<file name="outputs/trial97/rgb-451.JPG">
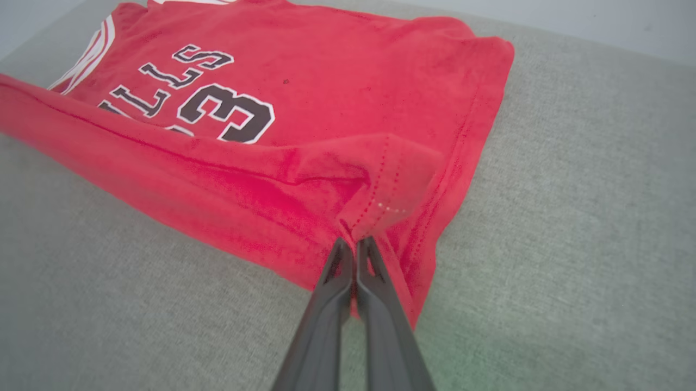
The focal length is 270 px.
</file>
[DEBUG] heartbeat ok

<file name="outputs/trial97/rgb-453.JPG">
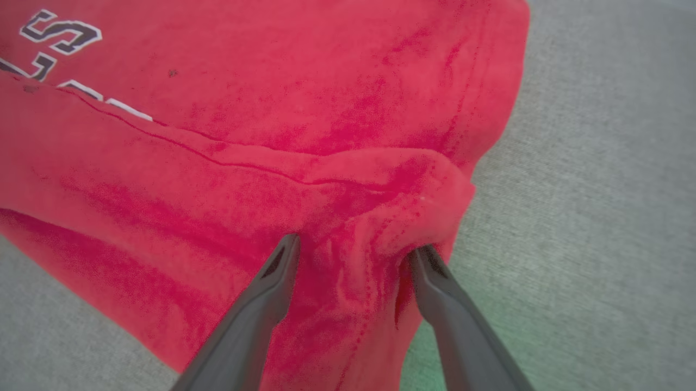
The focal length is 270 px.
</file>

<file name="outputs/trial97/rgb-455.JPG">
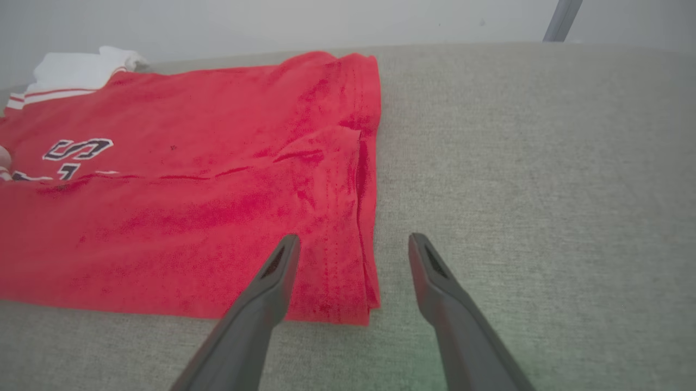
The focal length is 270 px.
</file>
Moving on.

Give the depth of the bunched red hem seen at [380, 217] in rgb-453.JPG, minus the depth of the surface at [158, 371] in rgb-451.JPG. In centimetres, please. -5.2 centimetres
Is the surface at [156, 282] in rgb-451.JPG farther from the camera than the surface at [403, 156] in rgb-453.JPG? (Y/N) Y
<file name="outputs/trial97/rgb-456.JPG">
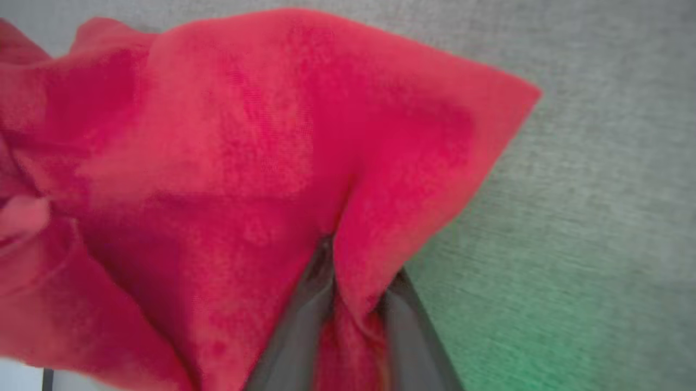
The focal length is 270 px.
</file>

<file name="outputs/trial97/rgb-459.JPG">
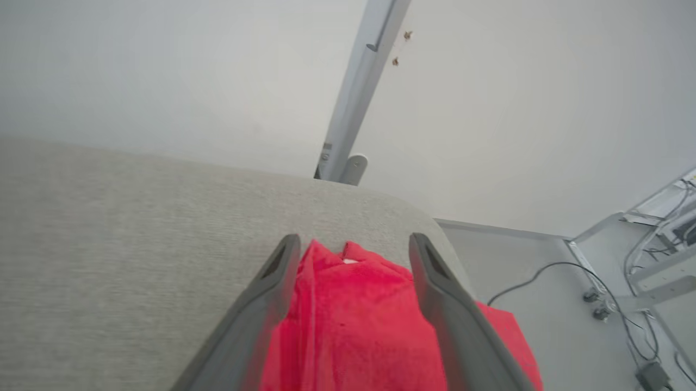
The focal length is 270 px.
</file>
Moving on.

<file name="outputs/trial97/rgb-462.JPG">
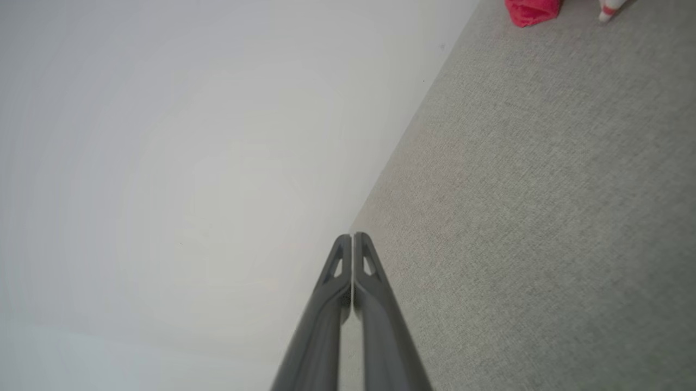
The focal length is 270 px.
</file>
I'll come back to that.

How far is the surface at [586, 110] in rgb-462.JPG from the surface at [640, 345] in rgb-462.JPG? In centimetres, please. about 12.1 centimetres
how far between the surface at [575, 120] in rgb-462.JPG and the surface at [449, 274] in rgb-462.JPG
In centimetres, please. about 13.0 centimetres
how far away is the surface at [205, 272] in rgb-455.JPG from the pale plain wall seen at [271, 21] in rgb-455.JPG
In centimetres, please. about 46.4 centimetres
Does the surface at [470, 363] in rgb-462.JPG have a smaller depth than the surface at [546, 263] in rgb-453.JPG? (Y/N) N
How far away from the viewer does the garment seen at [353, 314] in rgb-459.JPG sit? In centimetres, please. about 18.5 centimetres
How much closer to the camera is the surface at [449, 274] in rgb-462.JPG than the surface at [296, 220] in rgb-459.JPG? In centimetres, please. 7.5 centimetres
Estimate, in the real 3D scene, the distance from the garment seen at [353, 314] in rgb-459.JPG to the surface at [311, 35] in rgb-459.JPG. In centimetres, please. about 35.1 centimetres
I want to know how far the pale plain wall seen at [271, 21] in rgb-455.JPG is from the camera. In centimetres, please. about 45.6 centimetres
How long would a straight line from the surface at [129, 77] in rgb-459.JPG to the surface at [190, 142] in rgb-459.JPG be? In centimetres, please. about 11.5 centimetres
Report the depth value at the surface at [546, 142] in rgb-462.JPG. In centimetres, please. about 16.5 centimetres
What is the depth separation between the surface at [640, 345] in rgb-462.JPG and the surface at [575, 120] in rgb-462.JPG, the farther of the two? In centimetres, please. about 5.0 centimetres
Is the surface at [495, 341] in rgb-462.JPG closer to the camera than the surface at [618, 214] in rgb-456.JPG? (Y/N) N
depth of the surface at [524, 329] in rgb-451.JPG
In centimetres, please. about 12.7 centimetres
